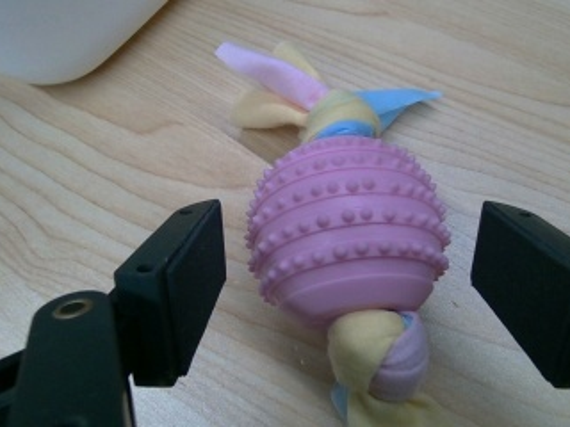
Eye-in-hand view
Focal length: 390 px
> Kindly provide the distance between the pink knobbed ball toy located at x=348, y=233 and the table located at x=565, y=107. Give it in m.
Approximately 0.128 m.
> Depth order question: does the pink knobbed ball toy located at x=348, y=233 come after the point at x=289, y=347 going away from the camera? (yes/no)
no
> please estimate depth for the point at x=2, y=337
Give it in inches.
The camera is 5.8 in from the point at x=2, y=337.
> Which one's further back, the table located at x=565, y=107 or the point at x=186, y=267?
The more distant is the table located at x=565, y=107.
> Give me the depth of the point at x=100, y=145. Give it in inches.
Approximately 6.7 in.
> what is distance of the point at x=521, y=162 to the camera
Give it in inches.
Depth: 5.7 in.
